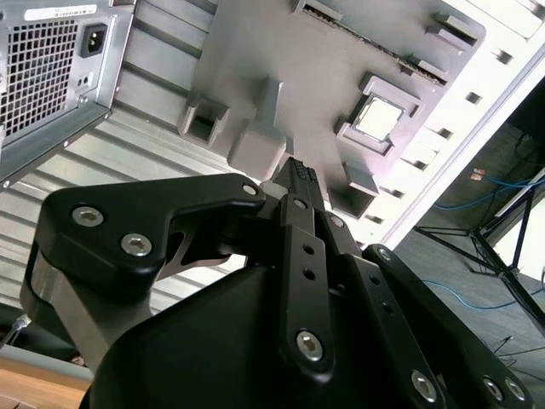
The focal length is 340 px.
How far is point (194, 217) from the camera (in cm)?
9.6
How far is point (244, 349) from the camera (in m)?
0.07
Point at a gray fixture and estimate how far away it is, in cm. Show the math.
Pixel: (335, 55)
Endpoints: (207, 35), (426, 119)
Span in pixels = sqrt((426 - 207)**2 + (119 - 35)**2) = 235 px
Real span ~ 21.9 cm
Depth = focal length * real span / span in pixels = 340 * 21.9 / 235 = 31.7 cm
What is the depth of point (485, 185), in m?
1.32
